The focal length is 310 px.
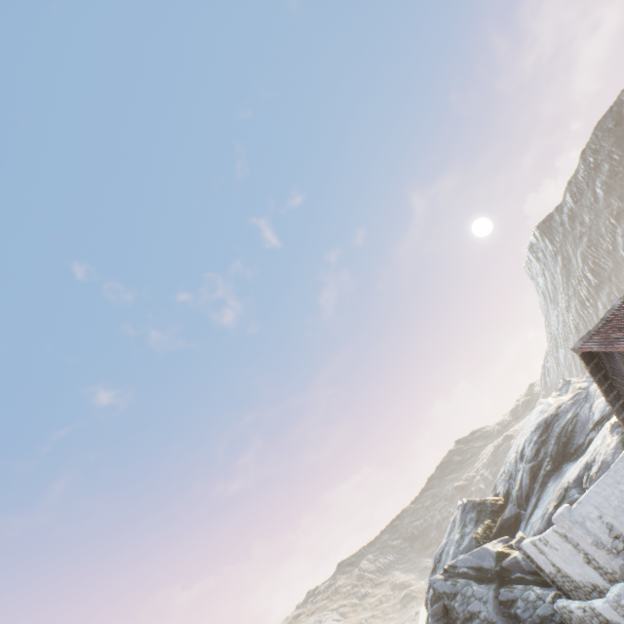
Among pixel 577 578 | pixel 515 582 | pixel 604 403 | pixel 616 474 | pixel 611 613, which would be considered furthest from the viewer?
pixel 604 403

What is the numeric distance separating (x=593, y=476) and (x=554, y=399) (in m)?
13.7

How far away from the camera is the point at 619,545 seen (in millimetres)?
10648

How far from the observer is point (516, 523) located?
2275 cm

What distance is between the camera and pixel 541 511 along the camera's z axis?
65.2ft

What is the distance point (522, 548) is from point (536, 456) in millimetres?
11208

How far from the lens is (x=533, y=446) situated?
2502 cm

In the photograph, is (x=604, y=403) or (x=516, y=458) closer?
(x=604, y=403)

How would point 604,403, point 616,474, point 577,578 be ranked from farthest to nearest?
point 604,403 > point 577,578 > point 616,474

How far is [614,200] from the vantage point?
79938 millimetres

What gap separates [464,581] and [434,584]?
218cm

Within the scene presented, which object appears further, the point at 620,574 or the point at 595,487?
the point at 595,487

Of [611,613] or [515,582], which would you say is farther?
[515,582]

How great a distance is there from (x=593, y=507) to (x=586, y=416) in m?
14.8

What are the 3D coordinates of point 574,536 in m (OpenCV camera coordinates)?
(9.51, 8.14, 11.30)

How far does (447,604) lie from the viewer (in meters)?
18.4

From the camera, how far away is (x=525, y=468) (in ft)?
80.5

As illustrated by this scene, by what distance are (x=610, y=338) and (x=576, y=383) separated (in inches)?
798

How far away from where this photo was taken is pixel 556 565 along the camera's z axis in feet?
44.9

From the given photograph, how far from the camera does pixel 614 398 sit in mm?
11789

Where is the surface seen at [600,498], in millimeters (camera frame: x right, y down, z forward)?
(10605, 6873, 11484)

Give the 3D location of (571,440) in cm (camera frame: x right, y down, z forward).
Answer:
(1902, 939, 2284)

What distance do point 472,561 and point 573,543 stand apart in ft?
32.4
